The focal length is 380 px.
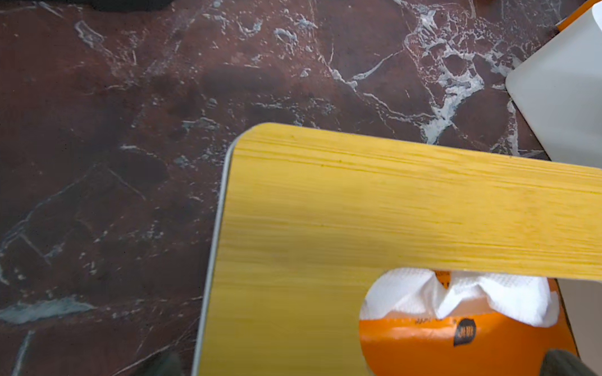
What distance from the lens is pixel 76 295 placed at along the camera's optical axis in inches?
7.95

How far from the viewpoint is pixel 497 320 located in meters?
0.158

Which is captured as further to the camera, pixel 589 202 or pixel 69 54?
pixel 69 54

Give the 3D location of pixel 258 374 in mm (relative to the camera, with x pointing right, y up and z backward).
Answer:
(-11, -50, -118)

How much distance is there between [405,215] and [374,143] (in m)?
0.027

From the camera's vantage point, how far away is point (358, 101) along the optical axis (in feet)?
0.894

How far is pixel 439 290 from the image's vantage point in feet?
0.486

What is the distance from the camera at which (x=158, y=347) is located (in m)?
0.204

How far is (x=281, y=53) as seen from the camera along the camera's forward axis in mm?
265

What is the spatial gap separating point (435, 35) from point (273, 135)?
9.70 inches

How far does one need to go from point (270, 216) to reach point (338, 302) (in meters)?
0.034

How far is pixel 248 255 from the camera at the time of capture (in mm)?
124

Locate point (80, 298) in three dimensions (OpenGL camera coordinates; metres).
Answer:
(-0.101, -0.047, -0.202)

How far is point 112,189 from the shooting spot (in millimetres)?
217

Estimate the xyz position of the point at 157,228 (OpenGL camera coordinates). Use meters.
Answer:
(-0.073, -0.019, -0.217)

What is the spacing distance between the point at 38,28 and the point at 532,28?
0.417m

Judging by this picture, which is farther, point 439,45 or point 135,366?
point 439,45

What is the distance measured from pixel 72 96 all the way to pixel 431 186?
0.198 m

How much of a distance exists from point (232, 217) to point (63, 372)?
125mm

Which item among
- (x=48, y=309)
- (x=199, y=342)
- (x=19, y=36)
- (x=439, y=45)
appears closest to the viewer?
(x=199, y=342)

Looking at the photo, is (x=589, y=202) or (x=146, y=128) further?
(x=146, y=128)

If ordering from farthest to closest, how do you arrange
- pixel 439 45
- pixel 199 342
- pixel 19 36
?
pixel 439 45
pixel 19 36
pixel 199 342

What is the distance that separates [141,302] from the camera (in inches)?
8.16
